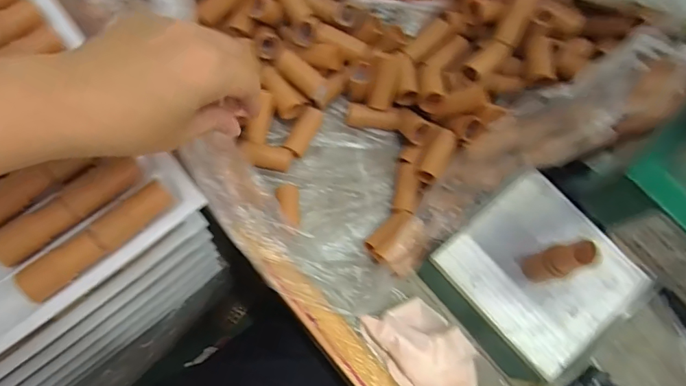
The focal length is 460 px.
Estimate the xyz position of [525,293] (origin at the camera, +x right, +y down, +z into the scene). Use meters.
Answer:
(0.138, 0.079, 0.379)

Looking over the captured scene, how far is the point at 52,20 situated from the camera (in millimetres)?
341

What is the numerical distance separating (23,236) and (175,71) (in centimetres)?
16.5

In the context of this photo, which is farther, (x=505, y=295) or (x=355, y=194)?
(x=355, y=194)

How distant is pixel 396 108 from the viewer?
0.445m

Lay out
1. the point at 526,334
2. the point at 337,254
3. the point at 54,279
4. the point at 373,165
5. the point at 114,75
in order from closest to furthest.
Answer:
the point at 114,75 < the point at 54,279 < the point at 526,334 < the point at 337,254 < the point at 373,165

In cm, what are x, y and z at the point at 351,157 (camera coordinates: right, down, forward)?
(0.5, -3.2, 44.7)

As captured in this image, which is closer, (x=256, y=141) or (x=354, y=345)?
(x=354, y=345)

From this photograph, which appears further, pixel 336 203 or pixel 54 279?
pixel 336 203

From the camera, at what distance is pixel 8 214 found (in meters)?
0.287

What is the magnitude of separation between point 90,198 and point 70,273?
5.3 centimetres

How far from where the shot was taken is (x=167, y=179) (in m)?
0.320

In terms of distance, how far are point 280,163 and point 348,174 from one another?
0.068 m

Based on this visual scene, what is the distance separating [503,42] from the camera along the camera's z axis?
0.441 meters

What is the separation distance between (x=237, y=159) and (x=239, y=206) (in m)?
0.045

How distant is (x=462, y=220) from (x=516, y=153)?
0.251ft

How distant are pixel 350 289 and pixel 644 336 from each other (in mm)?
257

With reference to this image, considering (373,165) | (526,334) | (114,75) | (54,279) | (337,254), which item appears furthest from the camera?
(373,165)

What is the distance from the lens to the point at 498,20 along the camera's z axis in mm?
448

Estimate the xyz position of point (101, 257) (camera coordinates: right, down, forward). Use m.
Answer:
(-0.168, 0.044, 0.298)

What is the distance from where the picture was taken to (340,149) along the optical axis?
1.458 ft

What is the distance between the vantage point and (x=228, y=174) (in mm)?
368

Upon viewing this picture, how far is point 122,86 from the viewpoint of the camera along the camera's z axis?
218 mm
